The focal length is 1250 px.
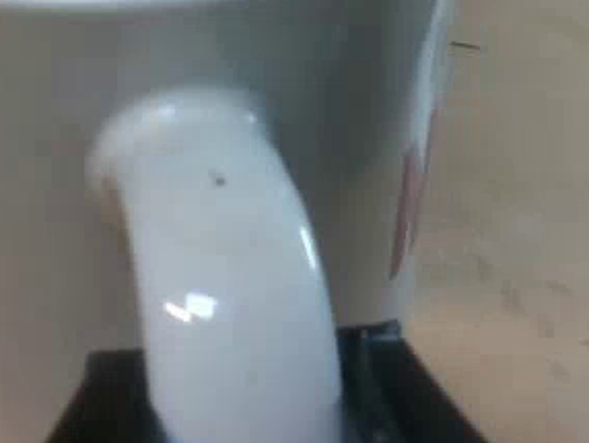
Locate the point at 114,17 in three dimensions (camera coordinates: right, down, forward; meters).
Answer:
(-0.017, -0.019, 0.116)

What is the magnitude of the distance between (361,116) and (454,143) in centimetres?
32.9

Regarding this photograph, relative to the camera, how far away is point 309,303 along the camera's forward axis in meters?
0.105

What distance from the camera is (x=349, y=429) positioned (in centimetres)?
9.8

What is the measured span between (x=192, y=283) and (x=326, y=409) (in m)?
0.015

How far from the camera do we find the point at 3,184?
12.8cm

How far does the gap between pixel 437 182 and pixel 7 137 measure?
0.342 metres

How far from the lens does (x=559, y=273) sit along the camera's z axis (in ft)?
1.412

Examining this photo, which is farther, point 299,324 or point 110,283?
point 110,283

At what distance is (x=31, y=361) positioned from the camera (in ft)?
0.485

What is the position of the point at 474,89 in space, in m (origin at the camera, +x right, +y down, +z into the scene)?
(0.071, -0.052, 0.499)

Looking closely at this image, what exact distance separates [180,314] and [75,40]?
3.1 centimetres

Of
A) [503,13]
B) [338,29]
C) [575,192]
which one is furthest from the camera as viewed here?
[503,13]

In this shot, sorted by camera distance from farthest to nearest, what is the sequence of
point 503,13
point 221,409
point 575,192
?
1. point 503,13
2. point 575,192
3. point 221,409

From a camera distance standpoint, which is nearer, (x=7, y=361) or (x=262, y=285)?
(x=262, y=285)

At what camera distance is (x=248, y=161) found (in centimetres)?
11.5

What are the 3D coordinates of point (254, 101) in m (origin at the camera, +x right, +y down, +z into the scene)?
(-0.004, -0.012, 0.129)

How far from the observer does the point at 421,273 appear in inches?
16.70

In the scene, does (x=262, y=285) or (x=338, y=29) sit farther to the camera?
(x=338, y=29)

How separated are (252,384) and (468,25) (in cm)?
44.9

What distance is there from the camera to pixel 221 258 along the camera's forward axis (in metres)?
0.105

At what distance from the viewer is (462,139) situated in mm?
477

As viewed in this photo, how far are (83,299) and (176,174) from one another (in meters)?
0.032
